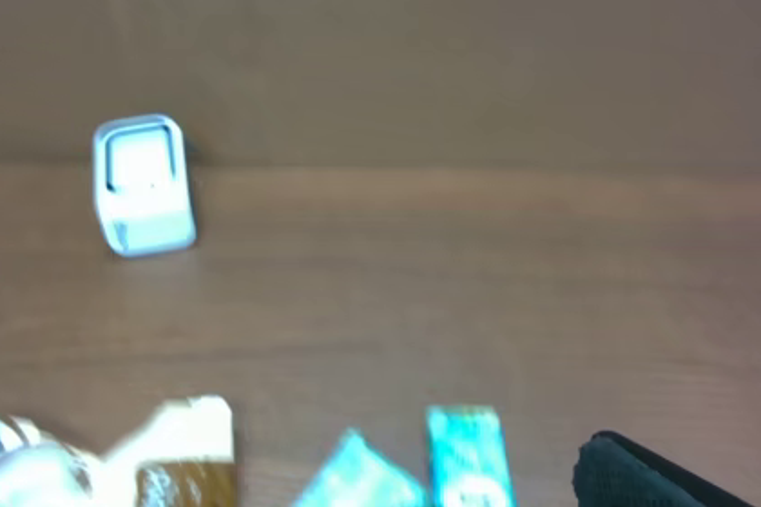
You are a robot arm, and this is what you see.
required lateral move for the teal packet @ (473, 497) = right
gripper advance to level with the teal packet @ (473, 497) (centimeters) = 20
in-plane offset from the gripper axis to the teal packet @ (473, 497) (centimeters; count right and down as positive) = (11, 23)
